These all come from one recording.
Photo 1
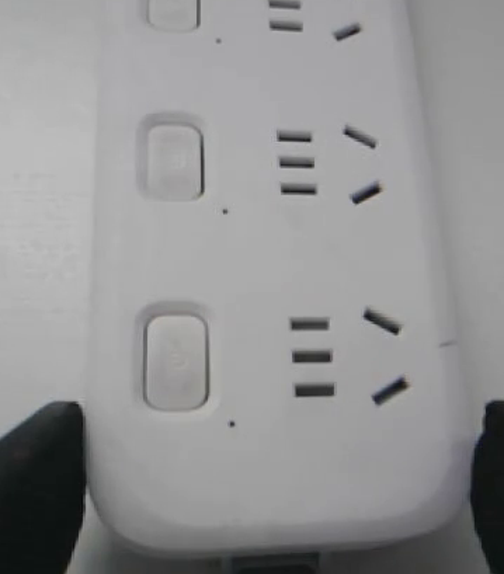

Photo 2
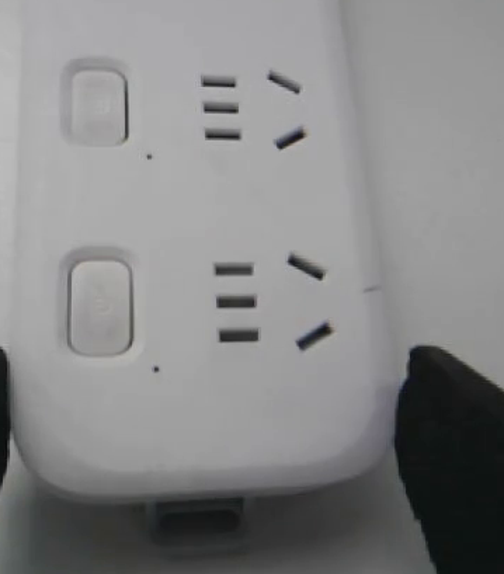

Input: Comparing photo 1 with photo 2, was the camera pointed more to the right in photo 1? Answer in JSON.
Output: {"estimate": "no"}
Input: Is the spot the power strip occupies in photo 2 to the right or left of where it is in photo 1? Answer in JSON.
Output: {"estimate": "left"}
